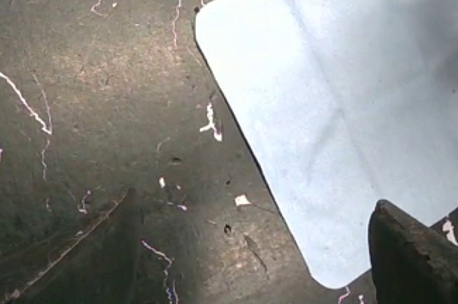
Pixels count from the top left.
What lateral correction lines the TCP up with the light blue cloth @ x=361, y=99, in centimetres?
right 4.8 centimetres
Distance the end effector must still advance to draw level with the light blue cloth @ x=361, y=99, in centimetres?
9.5 centimetres
